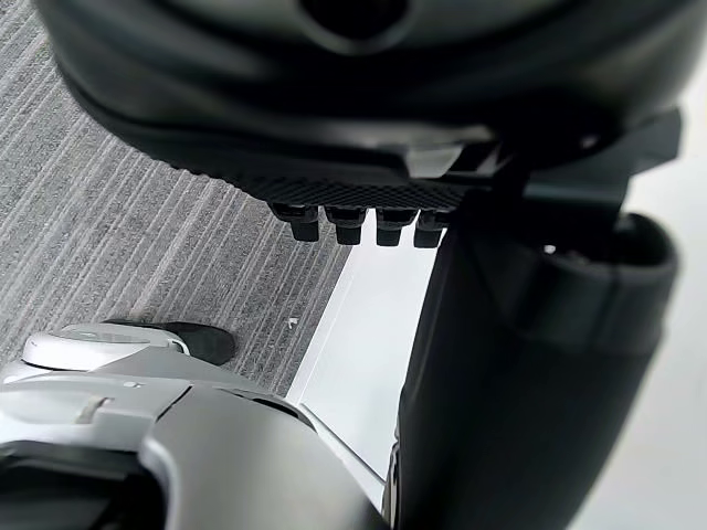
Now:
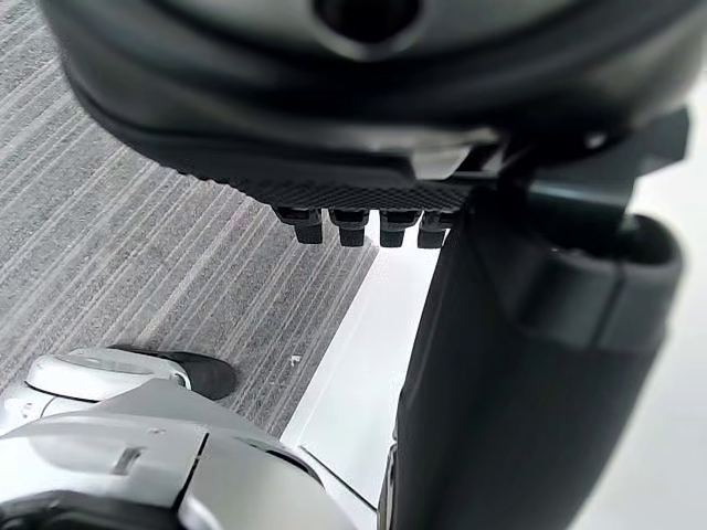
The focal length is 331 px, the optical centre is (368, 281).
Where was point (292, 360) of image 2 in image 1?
[289, 323]
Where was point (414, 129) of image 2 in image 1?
moved
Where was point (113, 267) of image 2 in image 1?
[94, 242]
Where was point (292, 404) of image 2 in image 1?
[293, 365]
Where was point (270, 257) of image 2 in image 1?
[255, 220]
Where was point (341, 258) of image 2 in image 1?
hidden
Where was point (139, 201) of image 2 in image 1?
[111, 170]
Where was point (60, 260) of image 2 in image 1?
[39, 239]
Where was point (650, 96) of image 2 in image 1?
on the gripper
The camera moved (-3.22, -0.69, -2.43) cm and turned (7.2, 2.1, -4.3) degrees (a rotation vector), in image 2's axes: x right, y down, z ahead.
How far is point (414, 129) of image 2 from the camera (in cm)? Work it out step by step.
Match in image 1: it moved, so can't triangulate
Estimated depth ≈ 5.1 cm
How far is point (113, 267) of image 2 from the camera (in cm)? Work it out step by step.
Match in image 1: (94, 242)
Lens distortion: small
Without the rotation = (94, 242) rotated by (-7.2, -2.1, 4.3) degrees = (78, 262)
Disparity in x = 78 - 113 = -35 px
Pixels from centre = 78 - 368 = -290 px
Depth = (focal length · move right - pixels from centre · move ahead) / disparity = (331 · (-3.22) - (-290) · (-2.43)) / (-35) = (-1065.82 - 704.7) / (-35) = -1770.52 / (-35) = 50.6 cm
